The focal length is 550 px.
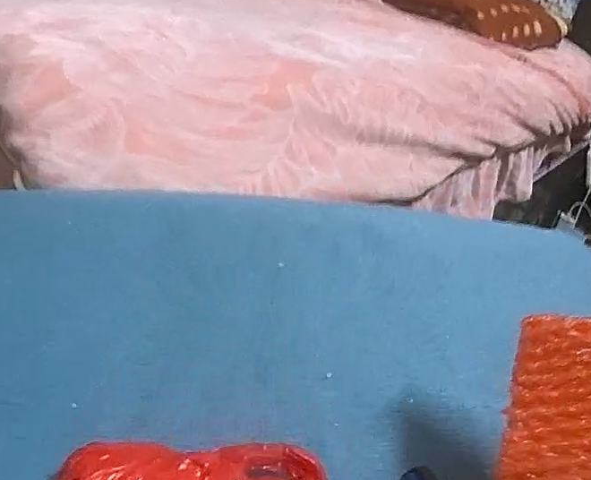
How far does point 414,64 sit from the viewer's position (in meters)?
0.782

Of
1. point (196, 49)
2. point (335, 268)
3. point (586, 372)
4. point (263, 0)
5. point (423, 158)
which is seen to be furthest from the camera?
point (263, 0)

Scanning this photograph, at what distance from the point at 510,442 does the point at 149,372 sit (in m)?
0.145

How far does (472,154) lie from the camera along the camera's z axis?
0.806 meters

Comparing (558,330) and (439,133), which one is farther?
(439,133)

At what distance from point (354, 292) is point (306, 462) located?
5.33 inches

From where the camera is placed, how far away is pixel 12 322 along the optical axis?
226 mm

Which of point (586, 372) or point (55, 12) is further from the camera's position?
point (55, 12)

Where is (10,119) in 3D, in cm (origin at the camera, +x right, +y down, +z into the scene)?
(-25.4, -11.9, 44.8)

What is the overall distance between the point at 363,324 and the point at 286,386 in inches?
2.47

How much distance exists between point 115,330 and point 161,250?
0.070 metres

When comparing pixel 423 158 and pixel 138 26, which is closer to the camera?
pixel 138 26

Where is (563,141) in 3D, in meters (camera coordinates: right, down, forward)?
(0.704, -0.272, 1.295)

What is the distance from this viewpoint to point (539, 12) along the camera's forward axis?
157.8cm

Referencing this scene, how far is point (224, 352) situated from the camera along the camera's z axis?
0.780 ft

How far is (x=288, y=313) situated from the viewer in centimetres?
27.0

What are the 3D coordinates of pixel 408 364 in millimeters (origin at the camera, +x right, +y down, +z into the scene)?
(55, 57, 254)

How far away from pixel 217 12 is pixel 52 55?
411 mm

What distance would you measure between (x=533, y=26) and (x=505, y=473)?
169.4 centimetres

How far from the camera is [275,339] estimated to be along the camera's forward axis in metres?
0.251

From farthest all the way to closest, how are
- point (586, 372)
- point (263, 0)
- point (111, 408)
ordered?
point (263, 0), point (111, 408), point (586, 372)

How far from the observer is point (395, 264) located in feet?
1.076

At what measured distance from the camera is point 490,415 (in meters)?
0.236
